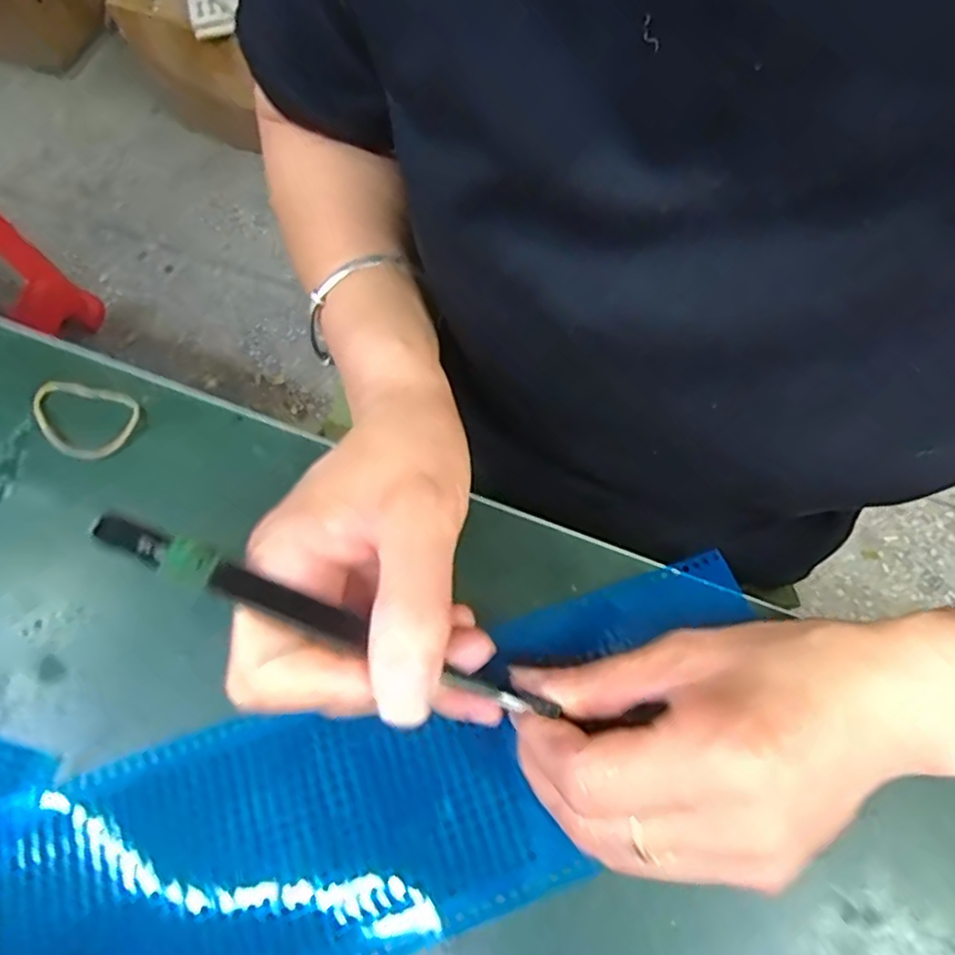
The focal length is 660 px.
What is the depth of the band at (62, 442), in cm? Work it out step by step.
Opposite edges: (32, 416), (142, 416)
Actual size ≈ 4.7 cm
Size in the image = 142 - 32 = 110 px
Depth = focal length * actual size / size in the image = 660 * 4.7 / 110 = 28.2 cm
